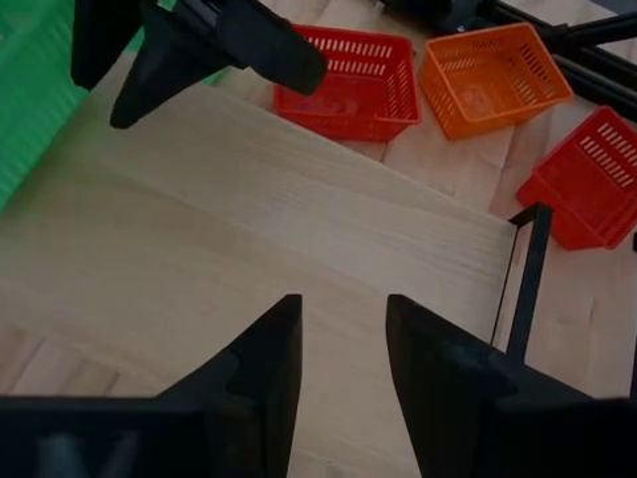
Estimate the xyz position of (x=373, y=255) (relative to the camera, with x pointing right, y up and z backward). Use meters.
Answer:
(0.036, -0.011, -0.286)

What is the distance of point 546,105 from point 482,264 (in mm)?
296

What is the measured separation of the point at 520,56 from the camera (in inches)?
21.43

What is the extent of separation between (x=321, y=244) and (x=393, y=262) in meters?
0.050

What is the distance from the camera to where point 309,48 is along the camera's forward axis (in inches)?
7.00

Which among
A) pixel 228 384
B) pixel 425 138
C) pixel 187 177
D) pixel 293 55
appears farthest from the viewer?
pixel 425 138

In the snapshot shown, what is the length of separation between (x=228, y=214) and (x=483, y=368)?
0.738ft

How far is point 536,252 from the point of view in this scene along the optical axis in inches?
10.77

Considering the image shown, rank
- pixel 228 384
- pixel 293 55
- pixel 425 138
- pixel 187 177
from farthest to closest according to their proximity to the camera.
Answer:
pixel 425 138 > pixel 187 177 > pixel 293 55 > pixel 228 384

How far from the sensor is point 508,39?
1.746 ft

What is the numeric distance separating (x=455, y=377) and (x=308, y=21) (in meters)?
0.546

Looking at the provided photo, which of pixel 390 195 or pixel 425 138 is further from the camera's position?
pixel 425 138

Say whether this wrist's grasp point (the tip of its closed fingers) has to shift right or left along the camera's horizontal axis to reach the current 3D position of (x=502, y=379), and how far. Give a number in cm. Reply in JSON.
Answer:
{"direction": "right", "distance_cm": 2.0}

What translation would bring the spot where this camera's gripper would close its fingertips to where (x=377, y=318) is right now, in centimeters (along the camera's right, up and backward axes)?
(2.9, -3.0, -16.2)

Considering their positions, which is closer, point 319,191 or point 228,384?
point 228,384

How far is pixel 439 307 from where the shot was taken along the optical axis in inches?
11.17

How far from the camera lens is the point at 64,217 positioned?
0.252m

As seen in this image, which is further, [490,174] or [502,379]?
[490,174]

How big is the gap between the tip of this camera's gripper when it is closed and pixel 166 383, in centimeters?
16.3

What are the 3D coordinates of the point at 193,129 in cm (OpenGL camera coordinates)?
(-8.5, 7.4, -28.9)

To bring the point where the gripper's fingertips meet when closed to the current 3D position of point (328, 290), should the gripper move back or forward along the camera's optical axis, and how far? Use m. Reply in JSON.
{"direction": "forward", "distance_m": 0.161}

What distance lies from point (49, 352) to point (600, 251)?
22.90 inches

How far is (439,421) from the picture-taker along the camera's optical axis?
0.076 m

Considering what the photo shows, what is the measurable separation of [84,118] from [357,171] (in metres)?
0.185

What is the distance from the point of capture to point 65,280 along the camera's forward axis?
23.9 cm

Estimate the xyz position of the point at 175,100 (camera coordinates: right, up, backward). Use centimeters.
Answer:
(-9.8, 9.5, -29.4)

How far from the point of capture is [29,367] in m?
0.349
